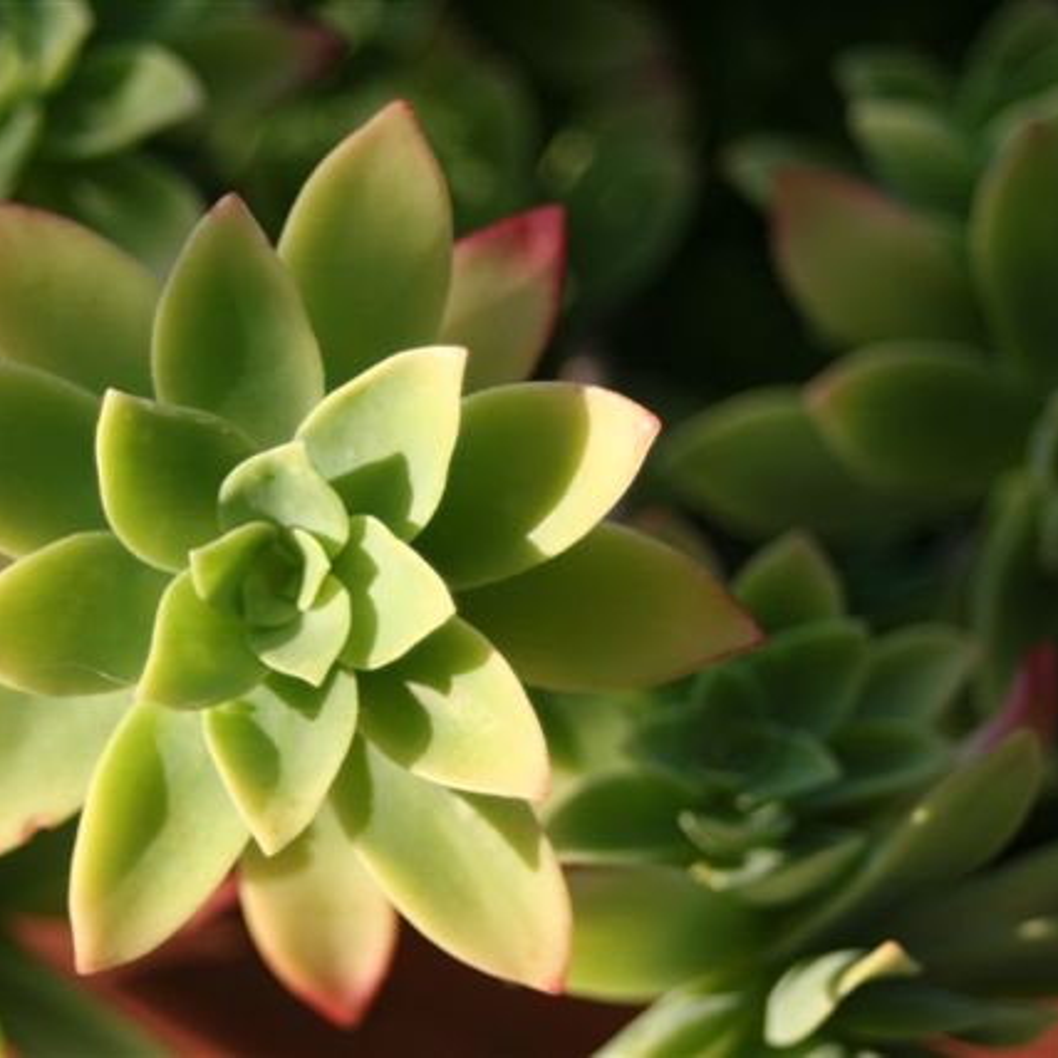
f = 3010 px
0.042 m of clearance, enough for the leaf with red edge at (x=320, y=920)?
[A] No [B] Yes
[B]
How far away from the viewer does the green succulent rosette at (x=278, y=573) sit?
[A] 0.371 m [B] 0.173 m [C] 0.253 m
[A]
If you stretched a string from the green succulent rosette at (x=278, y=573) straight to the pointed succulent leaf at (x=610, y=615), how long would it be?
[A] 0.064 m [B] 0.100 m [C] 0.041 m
[C]
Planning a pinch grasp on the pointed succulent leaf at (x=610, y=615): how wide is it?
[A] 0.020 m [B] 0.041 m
[A]
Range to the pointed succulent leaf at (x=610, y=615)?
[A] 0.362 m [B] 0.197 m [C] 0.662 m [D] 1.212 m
[A]
